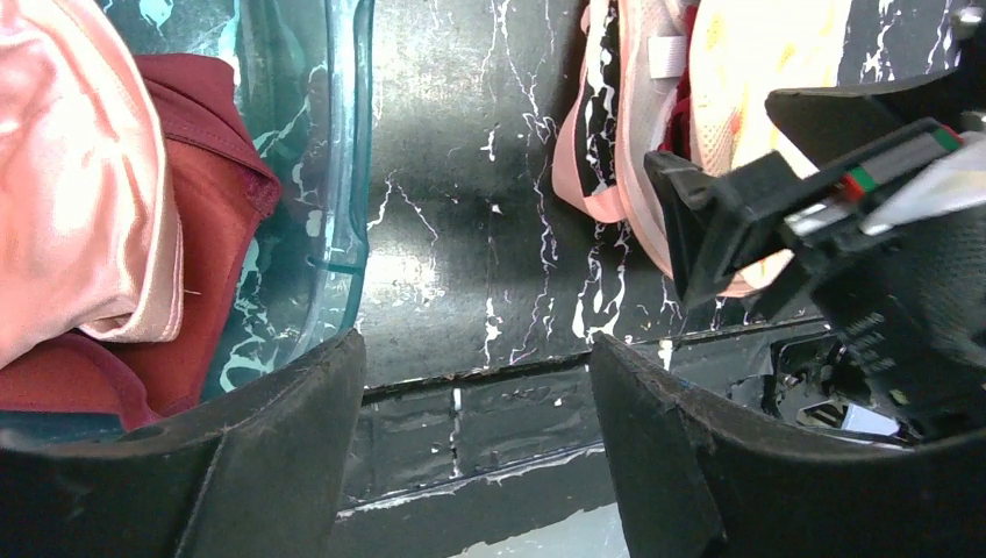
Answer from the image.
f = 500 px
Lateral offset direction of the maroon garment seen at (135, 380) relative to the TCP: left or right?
left

